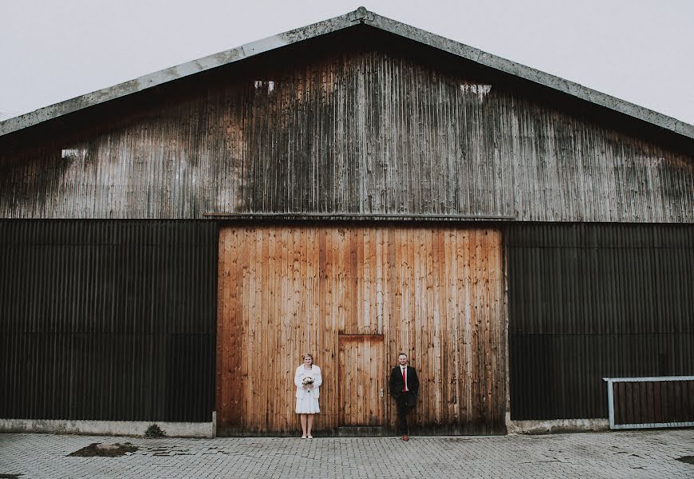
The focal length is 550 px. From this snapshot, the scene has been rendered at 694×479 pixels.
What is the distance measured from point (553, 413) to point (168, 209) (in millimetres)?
9921

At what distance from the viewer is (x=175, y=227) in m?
12.5

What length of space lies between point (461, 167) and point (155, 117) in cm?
718

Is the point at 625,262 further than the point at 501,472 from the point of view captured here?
Yes

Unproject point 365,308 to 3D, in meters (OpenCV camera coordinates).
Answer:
(0.44, 1.60, 12.73)

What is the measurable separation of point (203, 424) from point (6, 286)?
5.48 meters

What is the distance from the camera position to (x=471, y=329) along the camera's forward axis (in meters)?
12.8

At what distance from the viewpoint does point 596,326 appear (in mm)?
12805

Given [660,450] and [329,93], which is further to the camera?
[329,93]

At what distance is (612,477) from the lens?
912 centimetres

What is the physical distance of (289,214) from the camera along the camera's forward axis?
12.5 meters

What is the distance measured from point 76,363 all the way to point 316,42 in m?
9.13

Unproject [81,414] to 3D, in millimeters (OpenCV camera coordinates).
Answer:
(-5852, 3863, 12102)

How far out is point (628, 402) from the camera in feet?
41.2

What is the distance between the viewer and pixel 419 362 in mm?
12641

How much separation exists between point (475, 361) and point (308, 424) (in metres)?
4.07

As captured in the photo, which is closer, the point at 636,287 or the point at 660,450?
the point at 660,450

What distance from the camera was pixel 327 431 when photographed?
12.4 metres

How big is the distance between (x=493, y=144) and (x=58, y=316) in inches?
423

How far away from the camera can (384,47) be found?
13094 mm

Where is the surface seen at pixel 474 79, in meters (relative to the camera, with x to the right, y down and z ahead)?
(3.03, -3.81, 13.07)
